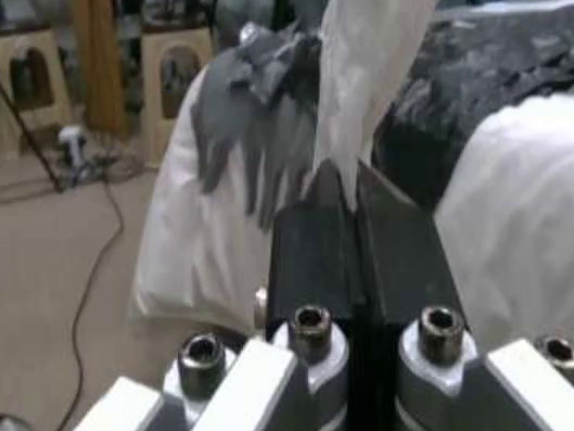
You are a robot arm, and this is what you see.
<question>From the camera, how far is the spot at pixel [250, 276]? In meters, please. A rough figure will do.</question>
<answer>Depth: 0.65 m.</answer>
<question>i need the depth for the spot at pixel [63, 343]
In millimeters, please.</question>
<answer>That's 1147 mm.</answer>
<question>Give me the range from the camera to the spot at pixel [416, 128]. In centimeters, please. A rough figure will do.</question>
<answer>The camera is 44 cm from the spot at pixel [416, 128].</answer>
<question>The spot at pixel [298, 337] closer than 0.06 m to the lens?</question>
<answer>no</answer>
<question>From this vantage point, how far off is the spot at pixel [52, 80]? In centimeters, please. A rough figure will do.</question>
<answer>It's about 232 cm away.</answer>
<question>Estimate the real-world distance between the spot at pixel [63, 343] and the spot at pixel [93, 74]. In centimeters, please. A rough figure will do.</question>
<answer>It's about 148 cm.</answer>
